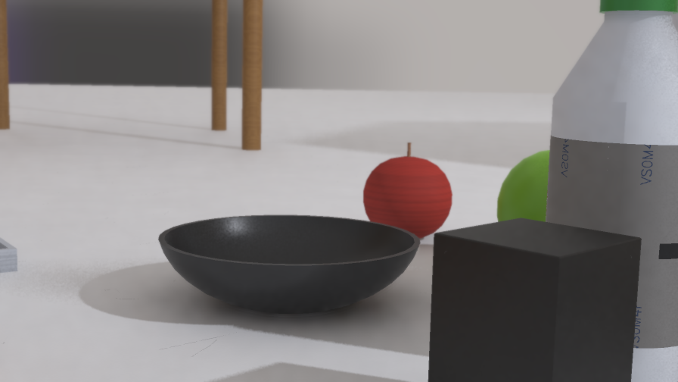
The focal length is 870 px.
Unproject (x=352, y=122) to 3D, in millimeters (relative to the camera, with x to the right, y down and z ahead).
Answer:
(30, -154, 1960)

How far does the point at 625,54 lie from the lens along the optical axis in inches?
13.17

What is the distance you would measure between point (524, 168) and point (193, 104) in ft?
7.191

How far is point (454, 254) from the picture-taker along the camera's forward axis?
0.906 feet

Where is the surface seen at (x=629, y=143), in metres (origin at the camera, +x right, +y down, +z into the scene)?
(0.109, -0.018, 0.328)

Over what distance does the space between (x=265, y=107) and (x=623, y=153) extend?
7.526 ft

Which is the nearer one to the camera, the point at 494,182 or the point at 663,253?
the point at 663,253

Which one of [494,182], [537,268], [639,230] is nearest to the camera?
[537,268]

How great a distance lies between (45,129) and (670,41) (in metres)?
1.373

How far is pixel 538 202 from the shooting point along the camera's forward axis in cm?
49.4

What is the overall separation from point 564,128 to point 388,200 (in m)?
0.256

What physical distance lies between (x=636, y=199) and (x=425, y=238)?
0.303m

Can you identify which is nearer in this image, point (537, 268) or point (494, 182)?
point (537, 268)

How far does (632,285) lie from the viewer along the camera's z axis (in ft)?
0.923

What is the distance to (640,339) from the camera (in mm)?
337

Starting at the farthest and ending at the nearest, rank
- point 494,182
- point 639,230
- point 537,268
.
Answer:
point 494,182 > point 639,230 > point 537,268

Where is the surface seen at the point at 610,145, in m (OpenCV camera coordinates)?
(0.103, -0.017, 0.331)

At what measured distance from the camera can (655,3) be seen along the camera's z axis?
0.335 meters

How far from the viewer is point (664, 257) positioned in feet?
1.093

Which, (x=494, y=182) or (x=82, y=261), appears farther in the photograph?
(x=494, y=182)

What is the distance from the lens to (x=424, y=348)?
379 millimetres

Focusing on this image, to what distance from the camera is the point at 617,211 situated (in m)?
0.332
